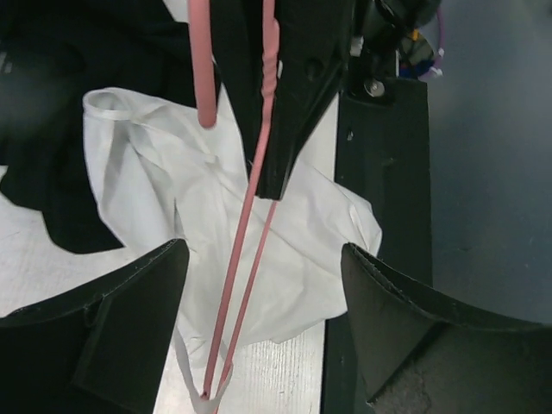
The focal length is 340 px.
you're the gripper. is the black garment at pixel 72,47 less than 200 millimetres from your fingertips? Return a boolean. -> False
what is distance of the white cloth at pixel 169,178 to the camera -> Depth: 358 millimetres.
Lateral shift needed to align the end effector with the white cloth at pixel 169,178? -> 108 millimetres left, roughly.
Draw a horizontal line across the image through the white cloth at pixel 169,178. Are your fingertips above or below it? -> The fingertips appear below the white cloth at pixel 169,178 in the image.
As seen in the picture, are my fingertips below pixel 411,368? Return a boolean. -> False.
